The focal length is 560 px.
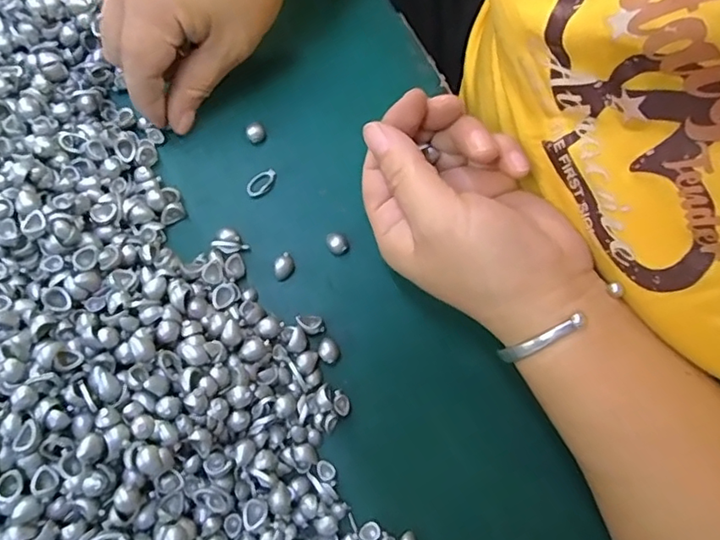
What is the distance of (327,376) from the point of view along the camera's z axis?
268mm

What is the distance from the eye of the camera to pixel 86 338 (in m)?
0.242

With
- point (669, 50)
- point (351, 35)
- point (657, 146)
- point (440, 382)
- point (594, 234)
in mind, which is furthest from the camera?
point (351, 35)

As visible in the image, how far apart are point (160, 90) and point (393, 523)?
0.757 feet

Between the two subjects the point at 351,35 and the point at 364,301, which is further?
the point at 351,35

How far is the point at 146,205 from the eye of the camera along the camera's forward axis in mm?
277

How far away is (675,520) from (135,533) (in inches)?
8.02

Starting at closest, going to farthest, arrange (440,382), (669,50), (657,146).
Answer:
(669,50)
(657,146)
(440,382)

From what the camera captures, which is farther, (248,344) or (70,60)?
(70,60)

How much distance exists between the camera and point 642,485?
0.689ft

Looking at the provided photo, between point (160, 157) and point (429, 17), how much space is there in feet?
0.912

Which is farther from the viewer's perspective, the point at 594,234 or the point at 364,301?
the point at 364,301

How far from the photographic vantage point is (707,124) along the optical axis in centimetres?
19.4

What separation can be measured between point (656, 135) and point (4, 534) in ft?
0.952

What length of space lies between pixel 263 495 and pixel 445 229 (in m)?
0.138

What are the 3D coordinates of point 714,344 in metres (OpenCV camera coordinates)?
(0.128, 0.027, 0.210)

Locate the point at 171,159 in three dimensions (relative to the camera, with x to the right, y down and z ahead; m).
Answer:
(-0.101, -0.059, 0.292)

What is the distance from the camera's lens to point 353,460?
0.260m

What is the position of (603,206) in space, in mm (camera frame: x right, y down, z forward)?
(100, -26, 234)

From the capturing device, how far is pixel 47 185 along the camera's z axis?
0.859 feet

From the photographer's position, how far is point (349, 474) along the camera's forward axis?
10.18 inches

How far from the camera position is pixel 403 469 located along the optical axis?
26.1 centimetres

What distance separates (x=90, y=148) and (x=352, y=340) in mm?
163
